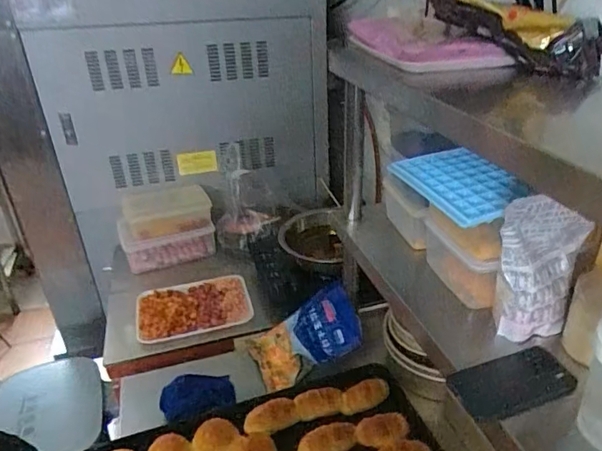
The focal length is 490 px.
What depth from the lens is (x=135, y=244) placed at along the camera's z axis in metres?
1.386

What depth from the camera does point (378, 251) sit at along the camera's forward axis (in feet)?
3.155

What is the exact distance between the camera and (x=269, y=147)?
4.986ft

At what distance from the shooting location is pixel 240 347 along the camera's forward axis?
113.0cm

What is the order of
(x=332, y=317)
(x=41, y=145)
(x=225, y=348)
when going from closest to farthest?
(x=332, y=317) → (x=225, y=348) → (x=41, y=145)

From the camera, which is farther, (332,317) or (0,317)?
(0,317)

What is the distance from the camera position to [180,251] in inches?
56.35

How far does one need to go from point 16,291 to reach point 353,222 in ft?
6.905

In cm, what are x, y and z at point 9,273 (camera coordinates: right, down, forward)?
(-138.5, 22.8, 247.2)

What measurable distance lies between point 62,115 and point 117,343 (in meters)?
0.621

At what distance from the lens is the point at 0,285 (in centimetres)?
247.9

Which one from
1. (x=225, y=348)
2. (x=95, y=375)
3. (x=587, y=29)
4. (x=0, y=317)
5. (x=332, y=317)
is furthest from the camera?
(x=0, y=317)

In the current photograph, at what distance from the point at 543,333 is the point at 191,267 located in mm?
992

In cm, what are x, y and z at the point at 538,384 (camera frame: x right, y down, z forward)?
(29.7, 19.9, 59.6)

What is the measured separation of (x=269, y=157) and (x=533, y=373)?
108.4 centimetres

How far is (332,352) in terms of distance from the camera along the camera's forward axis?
1.014 metres

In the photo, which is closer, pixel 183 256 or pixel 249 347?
pixel 249 347

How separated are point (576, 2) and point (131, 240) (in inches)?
45.89

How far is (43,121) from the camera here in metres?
1.326

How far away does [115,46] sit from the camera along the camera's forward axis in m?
1.367

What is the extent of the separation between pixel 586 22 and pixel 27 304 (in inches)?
100.89

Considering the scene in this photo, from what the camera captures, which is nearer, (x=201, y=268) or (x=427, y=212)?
(x=427, y=212)

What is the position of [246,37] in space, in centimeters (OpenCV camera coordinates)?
(-15.7, -54.5, 144.7)
